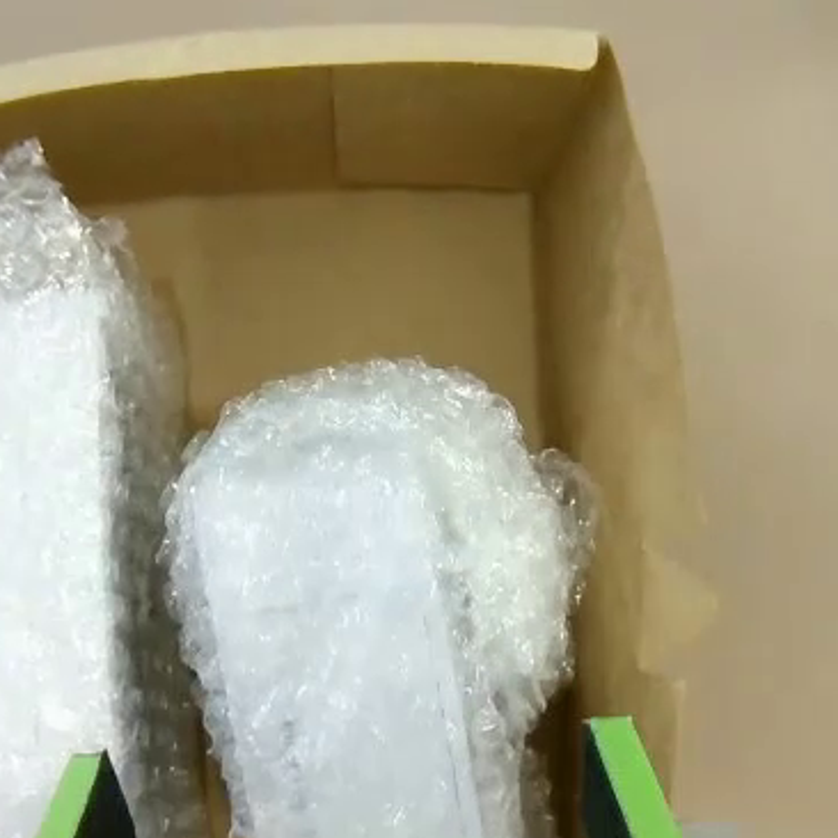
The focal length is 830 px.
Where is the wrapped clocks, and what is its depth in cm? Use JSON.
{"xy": [369, 720], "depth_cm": 14.9}
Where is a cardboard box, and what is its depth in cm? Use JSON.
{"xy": [610, 374], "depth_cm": 17.4}
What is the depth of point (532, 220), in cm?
23.6
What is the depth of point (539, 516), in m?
0.16
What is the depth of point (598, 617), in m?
0.19
